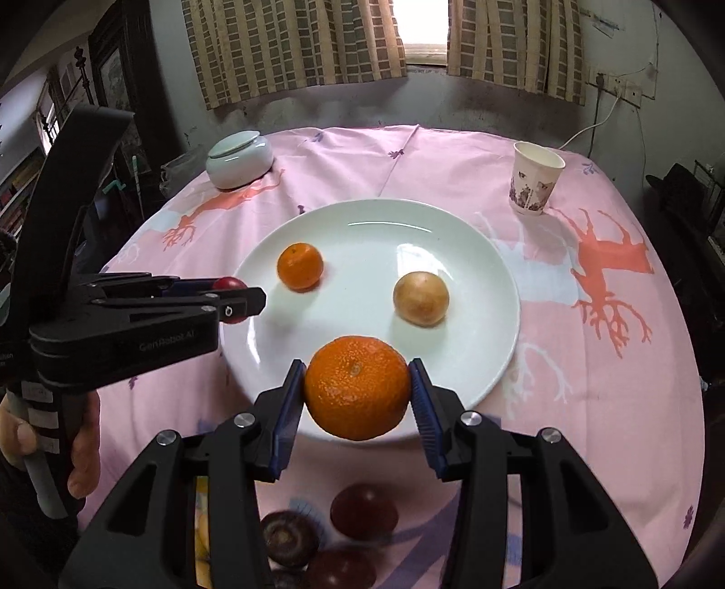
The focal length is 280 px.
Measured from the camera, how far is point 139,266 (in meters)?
0.351

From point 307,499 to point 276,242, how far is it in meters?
0.244

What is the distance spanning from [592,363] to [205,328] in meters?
0.274

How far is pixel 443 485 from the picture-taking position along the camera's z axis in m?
0.147

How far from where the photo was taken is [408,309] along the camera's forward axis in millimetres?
214

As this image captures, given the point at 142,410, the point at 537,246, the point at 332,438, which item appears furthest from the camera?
the point at 537,246

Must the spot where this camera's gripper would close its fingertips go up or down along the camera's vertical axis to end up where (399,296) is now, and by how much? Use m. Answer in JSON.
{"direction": "up", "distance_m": 0.036}

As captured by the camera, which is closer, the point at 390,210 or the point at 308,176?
the point at 390,210

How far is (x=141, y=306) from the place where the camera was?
8.6 cm

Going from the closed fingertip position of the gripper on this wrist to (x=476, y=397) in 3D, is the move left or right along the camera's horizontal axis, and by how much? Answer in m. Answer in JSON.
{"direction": "right", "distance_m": 0.072}

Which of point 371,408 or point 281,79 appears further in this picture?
point 281,79

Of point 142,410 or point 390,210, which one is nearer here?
point 142,410

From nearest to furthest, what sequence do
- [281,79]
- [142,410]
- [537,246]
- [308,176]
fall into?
[142,410] < [537,246] < [308,176] < [281,79]

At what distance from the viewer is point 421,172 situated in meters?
0.395

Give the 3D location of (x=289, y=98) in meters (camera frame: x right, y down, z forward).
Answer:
(-0.295, -0.841, 0.939)

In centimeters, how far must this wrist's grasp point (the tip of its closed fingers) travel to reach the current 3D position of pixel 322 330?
11.0

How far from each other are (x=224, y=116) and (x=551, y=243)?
1.458 m

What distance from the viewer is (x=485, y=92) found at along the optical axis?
70.9 centimetres

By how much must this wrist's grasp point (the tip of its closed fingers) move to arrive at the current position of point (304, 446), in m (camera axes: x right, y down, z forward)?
(-0.040, 0.072, 0.048)

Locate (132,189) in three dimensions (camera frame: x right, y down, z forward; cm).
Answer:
(-142.7, -67.1, 122.2)

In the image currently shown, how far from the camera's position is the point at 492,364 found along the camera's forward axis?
0.568 ft

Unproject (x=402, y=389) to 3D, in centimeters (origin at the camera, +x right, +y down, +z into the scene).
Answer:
(1.7, 3.7, 10.5)

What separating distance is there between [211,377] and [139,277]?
0.386 feet

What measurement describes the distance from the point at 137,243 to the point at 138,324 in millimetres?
477

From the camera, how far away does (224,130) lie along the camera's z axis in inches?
44.14

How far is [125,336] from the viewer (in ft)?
0.218

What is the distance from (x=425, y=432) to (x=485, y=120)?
1.085 metres
